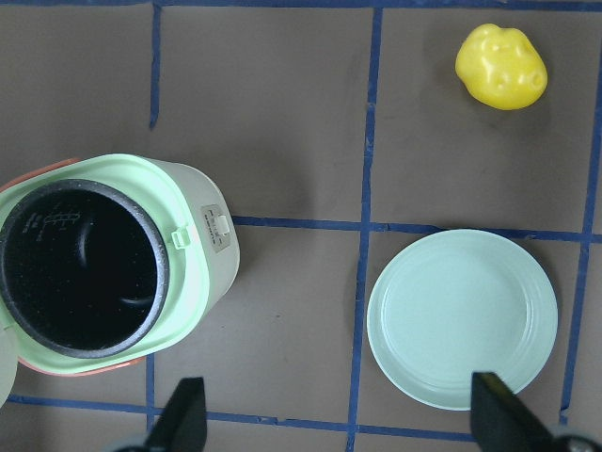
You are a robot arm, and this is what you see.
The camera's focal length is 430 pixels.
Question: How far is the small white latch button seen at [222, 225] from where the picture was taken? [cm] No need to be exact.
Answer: 42 centimeters

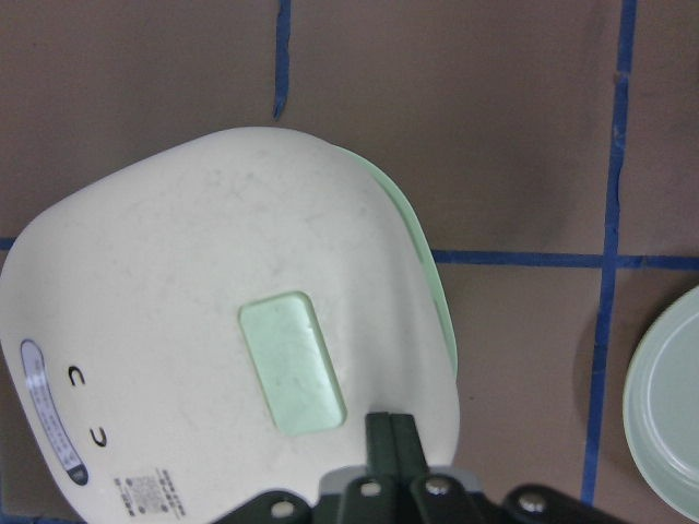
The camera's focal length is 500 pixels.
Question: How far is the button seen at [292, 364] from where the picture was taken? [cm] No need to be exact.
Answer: 18 centimeters

